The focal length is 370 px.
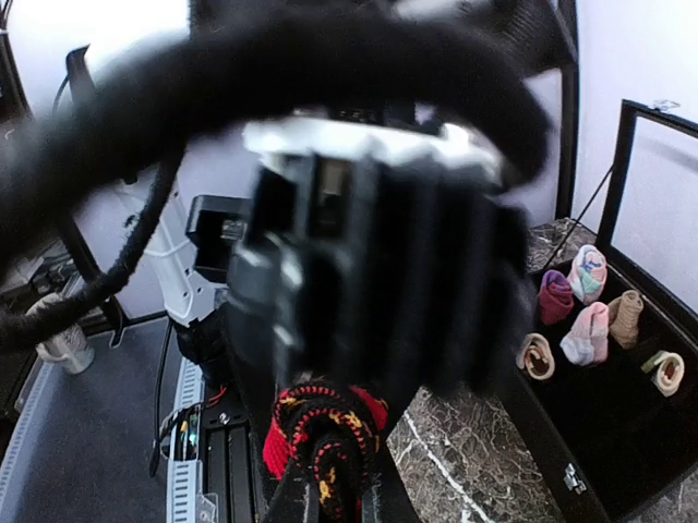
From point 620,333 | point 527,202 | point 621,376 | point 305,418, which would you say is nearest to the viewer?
point 305,418

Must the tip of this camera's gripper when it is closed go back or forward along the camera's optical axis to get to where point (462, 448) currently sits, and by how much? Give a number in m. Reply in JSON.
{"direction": "forward", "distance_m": 0.284}

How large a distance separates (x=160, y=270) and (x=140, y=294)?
0.36 meters

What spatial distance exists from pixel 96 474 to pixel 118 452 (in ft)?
0.16

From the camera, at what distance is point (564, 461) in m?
0.27

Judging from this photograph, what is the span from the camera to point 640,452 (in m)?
0.26

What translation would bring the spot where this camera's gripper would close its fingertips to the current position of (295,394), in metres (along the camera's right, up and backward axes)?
(-0.013, 0.014, -0.008)

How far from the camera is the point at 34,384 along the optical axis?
561mm

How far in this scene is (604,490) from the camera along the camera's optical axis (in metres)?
0.26

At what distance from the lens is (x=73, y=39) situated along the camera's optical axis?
41.7cm

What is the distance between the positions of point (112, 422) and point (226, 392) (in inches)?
8.00

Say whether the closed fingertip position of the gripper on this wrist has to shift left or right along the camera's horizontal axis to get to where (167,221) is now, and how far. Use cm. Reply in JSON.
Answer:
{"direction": "left", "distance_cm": 18.1}

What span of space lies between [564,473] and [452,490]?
12.2 cm

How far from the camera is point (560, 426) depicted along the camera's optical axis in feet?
1.07

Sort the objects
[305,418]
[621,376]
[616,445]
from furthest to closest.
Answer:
[621,376] → [616,445] → [305,418]

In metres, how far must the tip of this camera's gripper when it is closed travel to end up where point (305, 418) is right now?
0.01

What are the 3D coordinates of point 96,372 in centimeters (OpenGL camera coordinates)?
(-45.2, -20.5, -57.5)

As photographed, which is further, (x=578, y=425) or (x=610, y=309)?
(x=610, y=309)

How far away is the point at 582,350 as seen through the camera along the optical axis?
357 mm

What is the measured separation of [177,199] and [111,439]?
1.237ft

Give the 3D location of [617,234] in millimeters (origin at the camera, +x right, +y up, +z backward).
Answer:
(436, 43, -471)

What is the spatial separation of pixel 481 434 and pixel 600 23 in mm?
735

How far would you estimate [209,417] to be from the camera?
46.4cm

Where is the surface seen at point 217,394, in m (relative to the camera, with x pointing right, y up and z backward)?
(-0.174, -0.190, -0.494)

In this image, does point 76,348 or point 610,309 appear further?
point 76,348

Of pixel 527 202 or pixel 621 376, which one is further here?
pixel 527 202

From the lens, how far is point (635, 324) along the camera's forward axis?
0.38 meters
